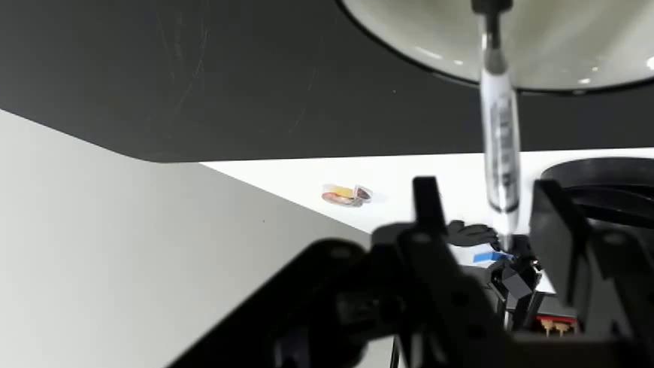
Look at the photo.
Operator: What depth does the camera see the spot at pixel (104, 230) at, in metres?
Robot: 0.903 m.
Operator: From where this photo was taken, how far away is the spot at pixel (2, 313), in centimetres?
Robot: 81.9 cm.
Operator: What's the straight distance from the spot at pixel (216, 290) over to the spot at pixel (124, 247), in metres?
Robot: 0.193 m.
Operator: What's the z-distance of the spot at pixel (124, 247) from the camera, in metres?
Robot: 0.923 m.
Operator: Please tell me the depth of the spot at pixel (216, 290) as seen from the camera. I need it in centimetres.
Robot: 104.3 cm.
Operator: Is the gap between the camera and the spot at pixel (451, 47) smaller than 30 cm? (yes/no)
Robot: Yes.
